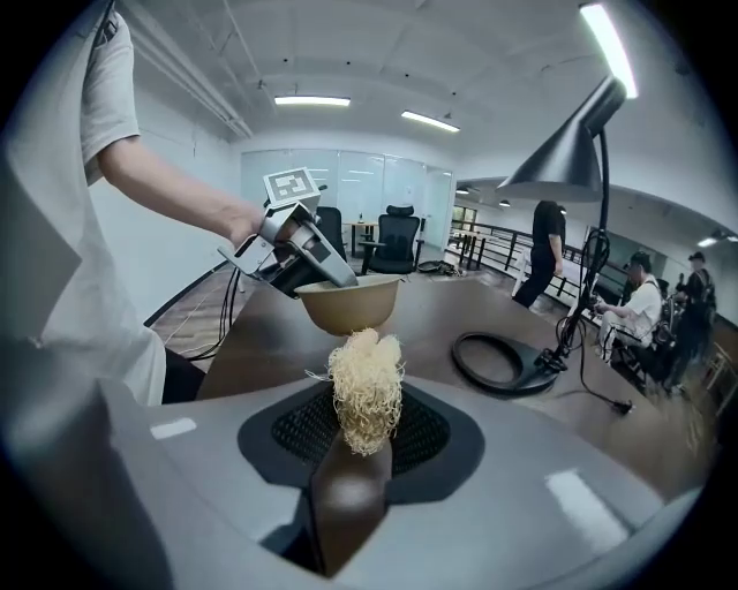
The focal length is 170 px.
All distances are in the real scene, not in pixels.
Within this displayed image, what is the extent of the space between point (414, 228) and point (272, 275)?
200.2 centimetres

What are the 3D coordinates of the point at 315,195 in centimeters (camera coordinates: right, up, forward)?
(-6.3, 11.6, 19.5)

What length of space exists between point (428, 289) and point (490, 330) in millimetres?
221

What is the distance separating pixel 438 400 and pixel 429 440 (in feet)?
0.061

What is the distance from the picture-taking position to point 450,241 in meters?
4.600

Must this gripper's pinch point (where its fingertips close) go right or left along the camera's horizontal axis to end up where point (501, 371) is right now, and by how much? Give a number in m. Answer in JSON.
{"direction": "right", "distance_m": 0.229}

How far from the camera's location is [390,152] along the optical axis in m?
3.344

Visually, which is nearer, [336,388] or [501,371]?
[336,388]

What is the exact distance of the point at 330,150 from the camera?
3099 mm

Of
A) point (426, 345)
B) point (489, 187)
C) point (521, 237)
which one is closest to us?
point (426, 345)

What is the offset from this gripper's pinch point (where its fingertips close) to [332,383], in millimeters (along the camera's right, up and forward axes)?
(-12, 0, -15)

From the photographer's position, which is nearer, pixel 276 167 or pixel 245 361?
pixel 245 361

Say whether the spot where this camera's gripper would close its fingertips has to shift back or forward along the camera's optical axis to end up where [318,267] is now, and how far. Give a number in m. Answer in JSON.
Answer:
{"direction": "forward", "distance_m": 0.102}

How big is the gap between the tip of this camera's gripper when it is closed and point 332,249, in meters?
0.153

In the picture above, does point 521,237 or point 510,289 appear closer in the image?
point 510,289

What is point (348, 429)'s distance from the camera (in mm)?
89

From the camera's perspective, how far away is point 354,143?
10.244ft

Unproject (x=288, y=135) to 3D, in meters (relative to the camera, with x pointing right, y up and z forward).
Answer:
(-1.630, 3.244, 2.768)

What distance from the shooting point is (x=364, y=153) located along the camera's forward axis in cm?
327.4

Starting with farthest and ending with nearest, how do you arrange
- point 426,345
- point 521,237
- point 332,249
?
point 521,237, point 426,345, point 332,249

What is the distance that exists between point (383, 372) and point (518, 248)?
4.346 m

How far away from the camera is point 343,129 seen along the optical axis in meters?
2.937

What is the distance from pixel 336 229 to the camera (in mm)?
1418

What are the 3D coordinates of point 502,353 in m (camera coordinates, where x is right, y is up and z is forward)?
(0.255, -0.120, 0.269)

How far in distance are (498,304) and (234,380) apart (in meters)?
0.644

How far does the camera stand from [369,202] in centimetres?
372.9

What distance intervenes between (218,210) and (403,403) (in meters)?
0.297
